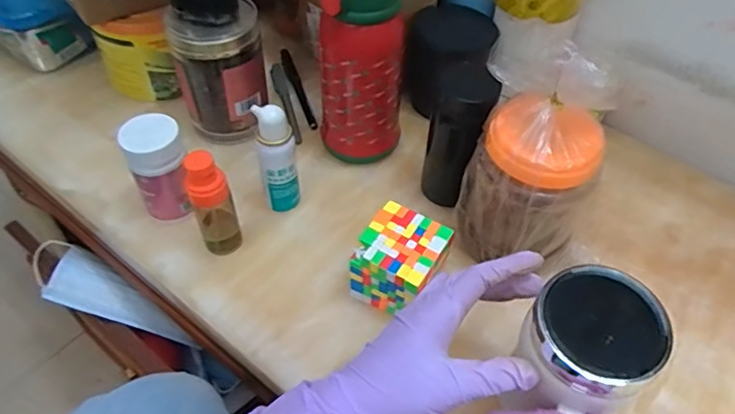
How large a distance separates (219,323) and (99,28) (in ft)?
1.133

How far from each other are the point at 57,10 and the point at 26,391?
62.0cm

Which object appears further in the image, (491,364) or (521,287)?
(521,287)

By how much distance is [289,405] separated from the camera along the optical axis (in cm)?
33.8

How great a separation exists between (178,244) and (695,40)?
54.0cm

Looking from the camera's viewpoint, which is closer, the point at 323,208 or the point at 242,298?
the point at 242,298

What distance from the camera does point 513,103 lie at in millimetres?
442

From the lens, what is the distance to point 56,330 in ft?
3.183

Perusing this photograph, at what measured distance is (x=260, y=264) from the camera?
0.517 meters

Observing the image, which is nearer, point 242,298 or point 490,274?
point 490,274

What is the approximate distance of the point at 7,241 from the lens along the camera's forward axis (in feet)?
3.795

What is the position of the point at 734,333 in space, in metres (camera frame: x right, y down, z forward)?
(0.309, 0.106, 0.473)

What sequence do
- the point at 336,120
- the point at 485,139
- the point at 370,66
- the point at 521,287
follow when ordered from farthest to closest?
the point at 336,120 > the point at 370,66 > the point at 485,139 > the point at 521,287

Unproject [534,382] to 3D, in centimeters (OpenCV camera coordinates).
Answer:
(9.8, 10.3, 33.3)

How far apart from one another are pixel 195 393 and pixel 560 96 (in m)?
0.351

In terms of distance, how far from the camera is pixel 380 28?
493 millimetres

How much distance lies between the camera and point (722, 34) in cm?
53.9

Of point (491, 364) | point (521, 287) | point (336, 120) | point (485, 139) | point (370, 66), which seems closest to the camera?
point (491, 364)

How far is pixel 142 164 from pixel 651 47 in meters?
0.513

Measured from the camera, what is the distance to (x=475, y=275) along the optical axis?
360mm

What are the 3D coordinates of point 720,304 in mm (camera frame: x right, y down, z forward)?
(309, 86, 491)

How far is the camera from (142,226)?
1.767ft

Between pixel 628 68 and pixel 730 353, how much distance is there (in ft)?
1.020
